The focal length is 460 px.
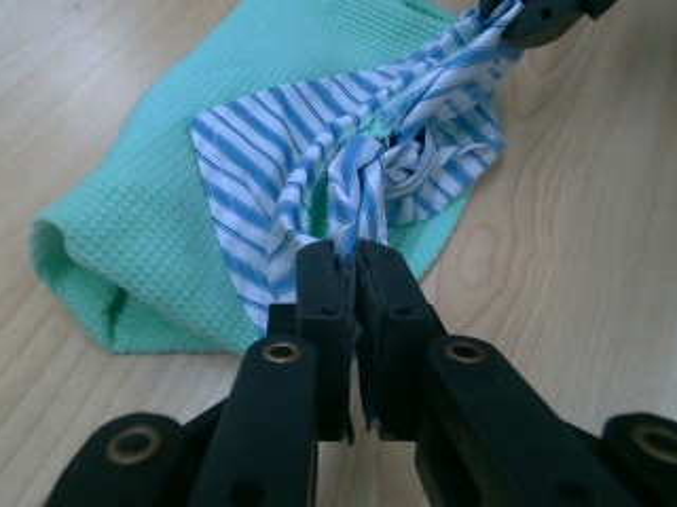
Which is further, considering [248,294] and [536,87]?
[536,87]

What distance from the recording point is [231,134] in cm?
14.5

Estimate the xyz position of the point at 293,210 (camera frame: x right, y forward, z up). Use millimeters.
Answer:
(-14, 134, 13)

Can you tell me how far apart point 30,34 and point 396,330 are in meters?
0.231

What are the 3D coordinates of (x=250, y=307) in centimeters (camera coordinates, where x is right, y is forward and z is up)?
(-2.5, 12.6, -1.5)

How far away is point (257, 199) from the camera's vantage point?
0.135 metres

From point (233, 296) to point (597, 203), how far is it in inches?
5.12

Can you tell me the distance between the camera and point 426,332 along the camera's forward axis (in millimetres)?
76

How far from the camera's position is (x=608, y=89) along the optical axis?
0.195 metres

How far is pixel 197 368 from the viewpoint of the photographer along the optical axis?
0.442ft

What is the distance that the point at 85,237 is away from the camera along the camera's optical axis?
118mm

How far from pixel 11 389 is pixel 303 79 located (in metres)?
0.143

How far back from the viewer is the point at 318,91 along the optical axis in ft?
0.558

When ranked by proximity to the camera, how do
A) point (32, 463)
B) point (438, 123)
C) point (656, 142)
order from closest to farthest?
1. point (32, 463)
2. point (438, 123)
3. point (656, 142)

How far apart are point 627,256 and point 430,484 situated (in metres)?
0.124

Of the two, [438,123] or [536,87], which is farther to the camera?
[536,87]

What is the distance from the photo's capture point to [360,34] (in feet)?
0.626

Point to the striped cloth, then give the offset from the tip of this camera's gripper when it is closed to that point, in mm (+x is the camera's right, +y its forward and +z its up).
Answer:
(345, 159), offset (2, 28, 35)
